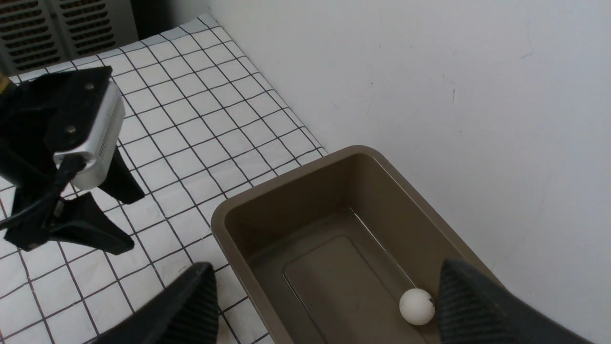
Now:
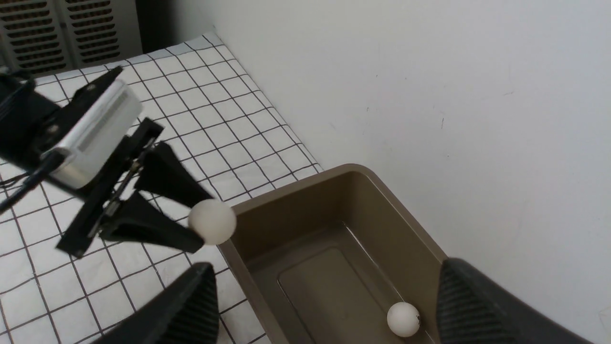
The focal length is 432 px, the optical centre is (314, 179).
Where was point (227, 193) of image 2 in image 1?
[228, 183]
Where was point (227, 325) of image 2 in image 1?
[230, 323]
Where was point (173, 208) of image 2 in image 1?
[171, 202]
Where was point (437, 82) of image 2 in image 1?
[445, 50]
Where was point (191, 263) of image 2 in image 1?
[191, 259]
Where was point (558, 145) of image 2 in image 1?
[586, 113]
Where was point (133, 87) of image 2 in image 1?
[127, 76]
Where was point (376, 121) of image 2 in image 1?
[381, 98]
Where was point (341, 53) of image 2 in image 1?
[339, 26]
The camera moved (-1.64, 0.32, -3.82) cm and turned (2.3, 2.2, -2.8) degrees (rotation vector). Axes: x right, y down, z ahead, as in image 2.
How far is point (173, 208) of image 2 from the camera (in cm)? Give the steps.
Same point in image 1: (171, 202)
Lens distortion: small
With the camera's turn undone = (171, 202) rotated by (-2.3, -2.2, 2.8) degrees = (151, 212)
Disparity in x = 151 − 173 = -22 px
Pixels from centre = 151 − 314 = -163 px
Depth = (focal length × move right − pixels from centre × move ahead) ÷ disparity = (432 × (-1.64) − (-163) × (-3.82)) ÷ (-22) = (-708.48 − 622.66) ÷ (-22) = -1331.14 ÷ (-22) = 60.5 cm
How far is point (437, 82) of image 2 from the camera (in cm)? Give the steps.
Same point in image 1: (445, 50)
Lens distortion: small
With the camera's turn undone = (445, 50) rotated by (-2.3, -2.2, 2.8) degrees = (431, 76)
Disparity in x = 431 − 437 = -6 px, too small to triangulate
Depth ≈ 45.0 cm
